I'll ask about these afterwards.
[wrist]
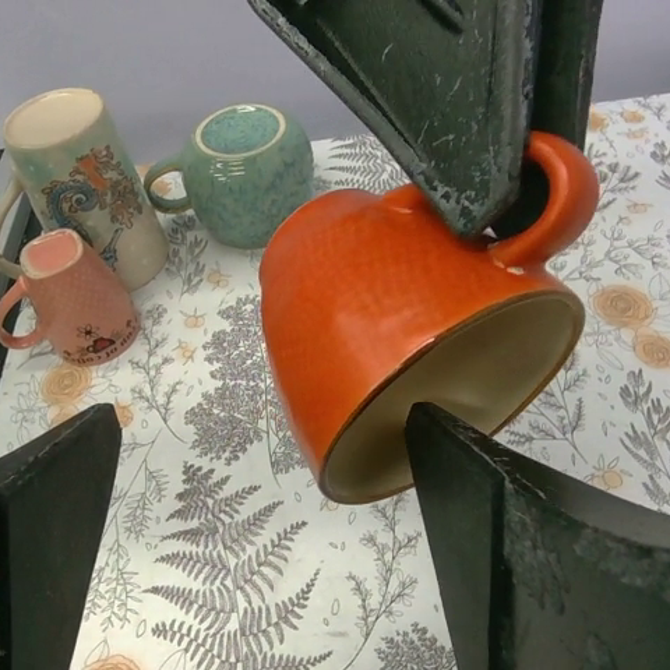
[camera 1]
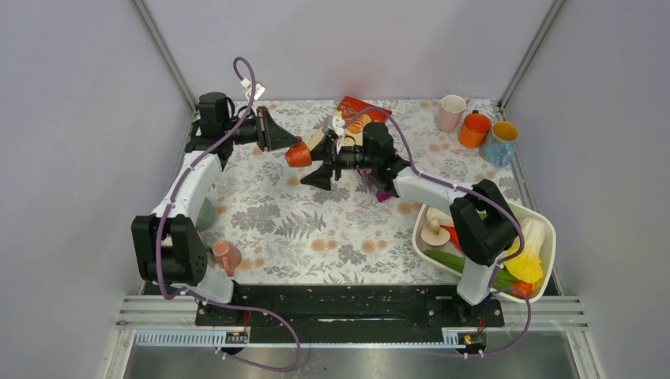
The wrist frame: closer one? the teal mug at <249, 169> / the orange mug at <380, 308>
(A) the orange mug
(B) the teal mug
(A) the orange mug
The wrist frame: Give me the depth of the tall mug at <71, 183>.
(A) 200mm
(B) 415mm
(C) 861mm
(B) 415mm
